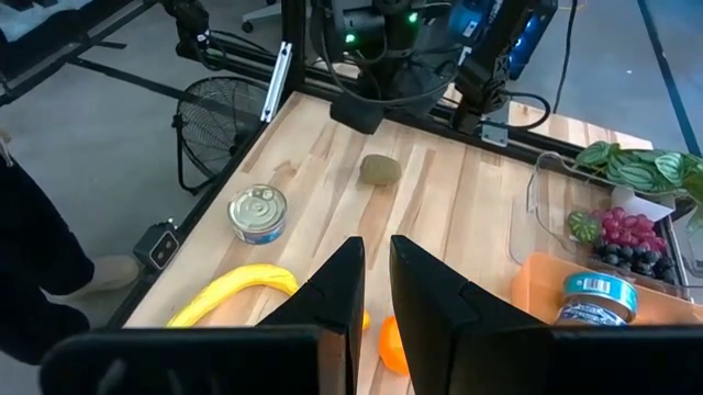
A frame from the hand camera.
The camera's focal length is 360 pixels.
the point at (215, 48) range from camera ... 79 centimeters.
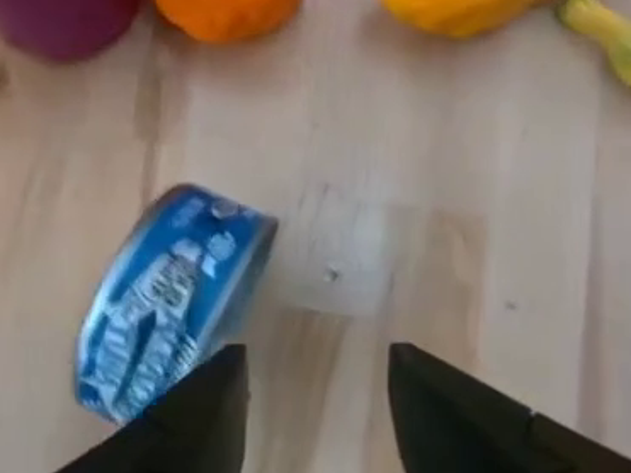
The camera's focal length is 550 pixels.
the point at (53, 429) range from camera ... 22 centimeters.
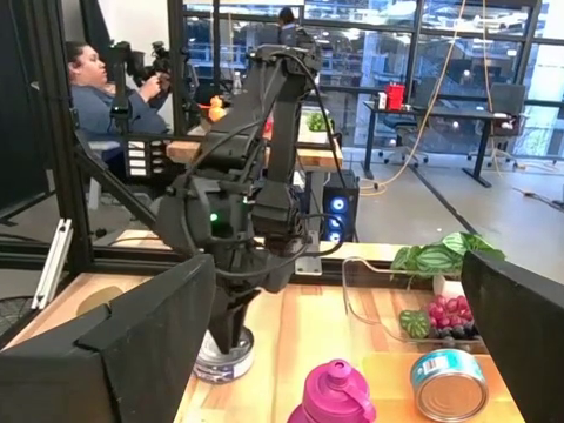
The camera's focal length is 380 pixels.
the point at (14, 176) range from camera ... 303 centimeters.
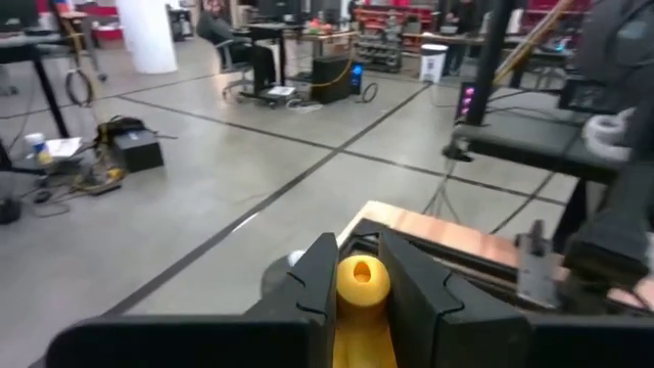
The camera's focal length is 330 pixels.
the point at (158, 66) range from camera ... 531 centimeters.
